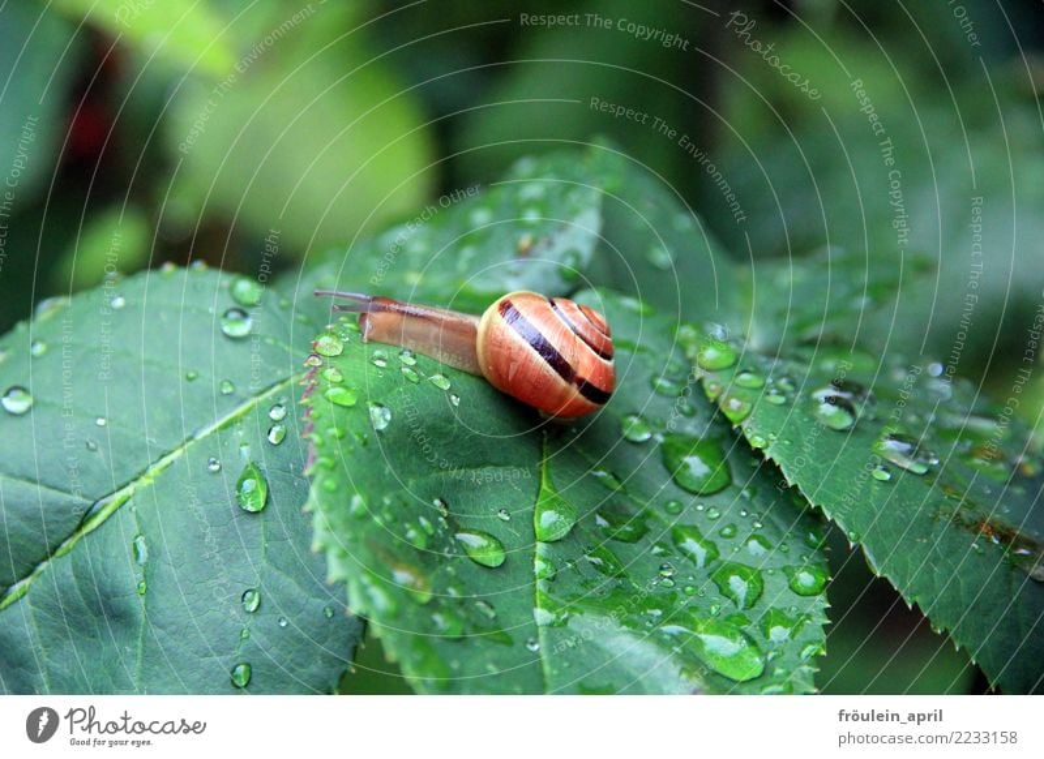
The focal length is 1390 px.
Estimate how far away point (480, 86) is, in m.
0.260
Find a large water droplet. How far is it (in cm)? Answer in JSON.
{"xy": [727, 650], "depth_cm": 15.9}
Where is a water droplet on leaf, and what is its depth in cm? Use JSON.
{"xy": [696, 464], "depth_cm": 17.7}
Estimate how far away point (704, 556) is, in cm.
16.8
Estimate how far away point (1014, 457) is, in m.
0.189
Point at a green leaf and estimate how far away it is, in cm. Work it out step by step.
Location: (593, 513)
Opposite edges: (315, 454), (824, 607)
Span in the image = √((824 - 315)² + (607 - 454)²) = 531 px
Real span ≈ 6.2 cm
Depth = focal length · real span / span in the image = 1390 · 6.2 / 531 = 16.2 cm
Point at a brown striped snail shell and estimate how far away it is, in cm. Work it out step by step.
Location: (506, 346)
Opposite edges: (316, 294), (614, 372)
Span in the image = √((614 - 316)² + (372 - 294)²) = 308 px
Real span ≈ 3.9 cm
Depth = focal length · real span / span in the image = 1390 · 3.9 / 308 = 17.6 cm
